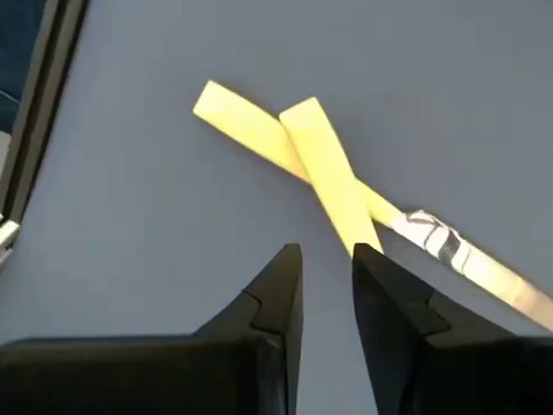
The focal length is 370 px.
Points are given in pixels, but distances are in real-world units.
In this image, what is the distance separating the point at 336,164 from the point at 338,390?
0.407 feet

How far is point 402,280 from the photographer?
3.13 inches

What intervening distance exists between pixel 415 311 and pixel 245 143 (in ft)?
0.414

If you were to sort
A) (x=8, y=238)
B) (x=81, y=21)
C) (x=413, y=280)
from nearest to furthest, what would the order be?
(x=413, y=280) < (x=81, y=21) < (x=8, y=238)

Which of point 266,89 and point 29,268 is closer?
point 266,89

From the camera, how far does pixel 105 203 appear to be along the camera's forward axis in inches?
8.44

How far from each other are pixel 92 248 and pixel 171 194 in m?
0.060

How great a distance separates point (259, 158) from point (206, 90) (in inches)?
1.64

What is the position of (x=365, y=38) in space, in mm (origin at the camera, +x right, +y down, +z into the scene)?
(41, -78, 171)

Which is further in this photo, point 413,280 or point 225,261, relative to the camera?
point 225,261

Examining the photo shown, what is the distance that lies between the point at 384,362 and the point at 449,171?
119mm

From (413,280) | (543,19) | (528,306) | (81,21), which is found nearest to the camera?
(413,280)

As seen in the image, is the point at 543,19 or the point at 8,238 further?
the point at 8,238

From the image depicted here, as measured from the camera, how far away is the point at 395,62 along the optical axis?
0.170 m

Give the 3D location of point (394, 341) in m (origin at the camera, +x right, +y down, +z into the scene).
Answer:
(0.024, 0.028, 0.076)

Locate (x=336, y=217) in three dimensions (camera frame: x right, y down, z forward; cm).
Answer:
(2.8, 0.4, 17.0)

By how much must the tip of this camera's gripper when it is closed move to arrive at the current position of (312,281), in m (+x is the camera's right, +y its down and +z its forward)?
(0.005, 0.021, 0.086)

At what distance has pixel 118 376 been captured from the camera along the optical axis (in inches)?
1.41

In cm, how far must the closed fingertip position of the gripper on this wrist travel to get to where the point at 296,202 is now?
8.4

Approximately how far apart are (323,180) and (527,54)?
0.341 ft

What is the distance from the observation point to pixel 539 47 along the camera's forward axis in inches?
6.15

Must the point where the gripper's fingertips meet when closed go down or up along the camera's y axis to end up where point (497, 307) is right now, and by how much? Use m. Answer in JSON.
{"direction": "down", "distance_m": 0.031}

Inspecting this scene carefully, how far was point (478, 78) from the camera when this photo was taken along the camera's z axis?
0.537 feet

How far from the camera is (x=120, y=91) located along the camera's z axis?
0.202 metres

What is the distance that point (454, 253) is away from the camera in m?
0.176

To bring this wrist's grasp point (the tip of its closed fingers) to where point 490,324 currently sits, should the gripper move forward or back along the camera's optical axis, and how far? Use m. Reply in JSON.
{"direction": "back", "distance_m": 0.046}

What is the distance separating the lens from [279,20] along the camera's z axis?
178 millimetres
